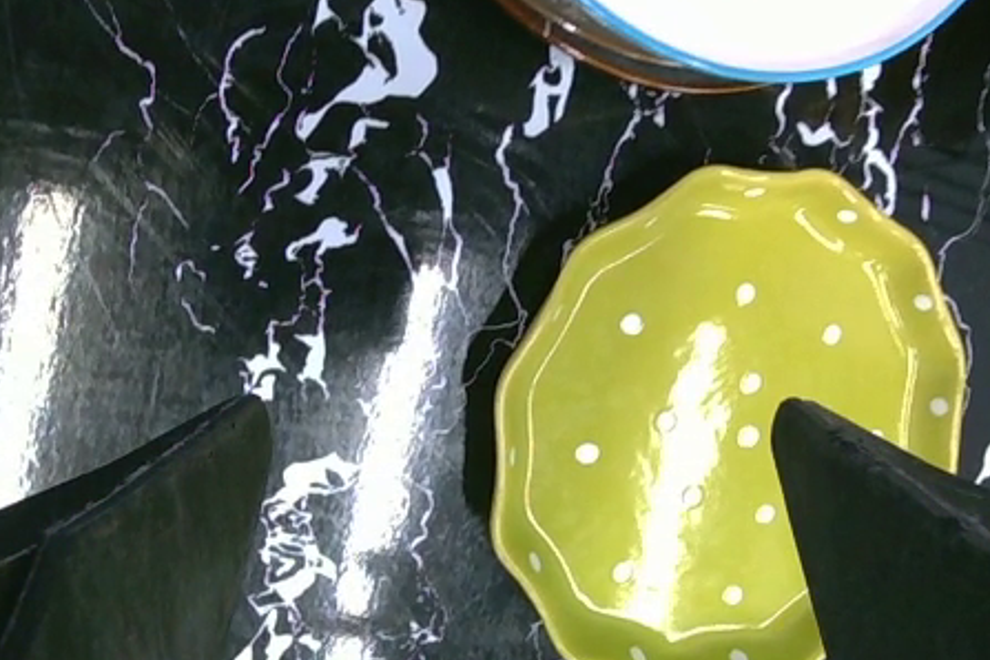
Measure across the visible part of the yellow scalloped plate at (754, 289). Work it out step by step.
True size ≈ 19.2 cm
Edges: (562, 653), (870, 203)
Apparent size = √((870 − 562)² + (653 − 203)²) = 545 px
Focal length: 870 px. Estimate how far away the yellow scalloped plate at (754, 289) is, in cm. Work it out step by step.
Depth = focal length × true size ÷ apparent size = 870 × 19.2 ÷ 545 = 30.6 cm
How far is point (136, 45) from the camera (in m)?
0.245
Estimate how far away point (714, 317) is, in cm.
31.1
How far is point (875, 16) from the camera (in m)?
0.243
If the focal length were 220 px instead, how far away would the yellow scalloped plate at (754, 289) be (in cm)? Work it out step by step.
Depth = focal length × true size ÷ apparent size = 220 × 19.2 ÷ 545 = 7.8 cm
